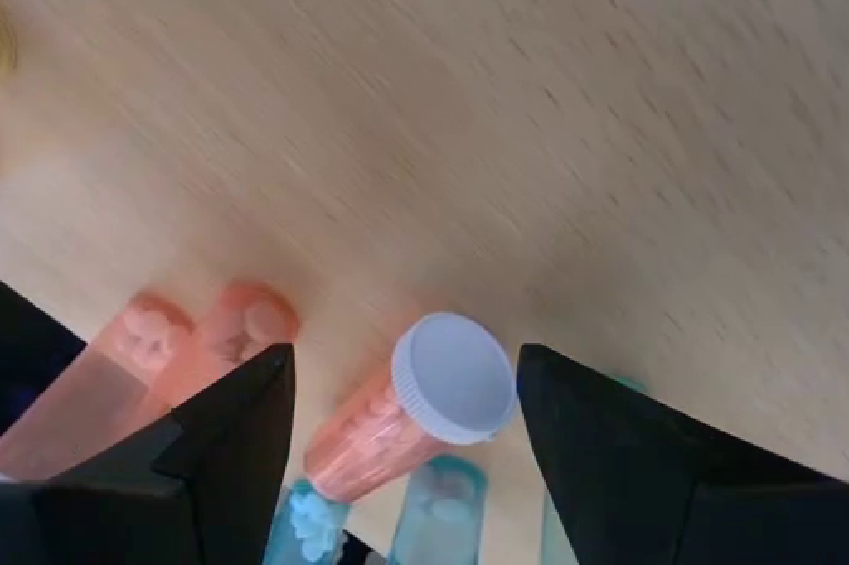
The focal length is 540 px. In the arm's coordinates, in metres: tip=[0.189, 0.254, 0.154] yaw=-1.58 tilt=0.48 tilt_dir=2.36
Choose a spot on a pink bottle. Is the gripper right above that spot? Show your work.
Pink bottle: pixel (433, 405)
Where the gripper would land: (433, 328)
Error right in the image ~ 0.007 m
Error up in the image ~ 0.007 m, ignoring height (the point only appears below the landing spot because of the viewpoint)
Image right, in the arm's axes = (cos(yaw), sin(yaw)) = (cos(-1.58), sin(-1.58)) = (-0.009, -1.000)
Image up, in the arm's axes = (-sin(yaw), cos(yaw)) = (1.000, -0.009)
Move = error right * image right + error up * image up = 0.007 * (-0.009, -1.000) + 0.007 * (1.000, -0.009) = (0.007, -0.007) m
Target = tip + move = (0.189, 0.254) + (0.007, -0.007) = (0.196, 0.247) m
Distance to move = sqrt(0.007**2 + (-0.007)**2) = 0.010 m
Lined up (within 0.02 m)? 0.010 < 0.02, so yes
